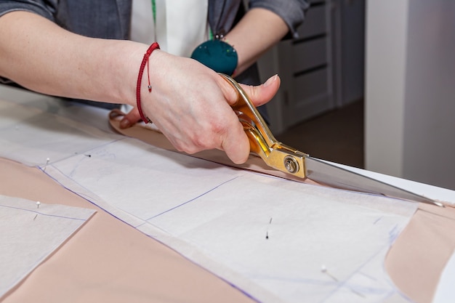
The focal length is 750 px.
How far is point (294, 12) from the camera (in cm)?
85.9
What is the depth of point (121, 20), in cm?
79.8
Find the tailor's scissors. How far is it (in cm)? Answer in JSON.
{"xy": [303, 160], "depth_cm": 60.0}
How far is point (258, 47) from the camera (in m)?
0.83
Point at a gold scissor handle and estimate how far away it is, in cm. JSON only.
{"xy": [265, 136], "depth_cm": 63.3}
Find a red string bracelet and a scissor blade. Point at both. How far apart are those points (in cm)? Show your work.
Red string bracelet: pixel (140, 80), depth: about 63.6 cm
Scissor blade: pixel (357, 181), depth: about 57.7 cm
Offset in the image plane: about 19.3 cm
Depth offset = 63.6 - 57.7 = 5.9 cm
Distance = sqrt(offset in the image plane^2 + depth offset^2) = sqrt(19.3^2 + 5.9^2) = 20.2 cm
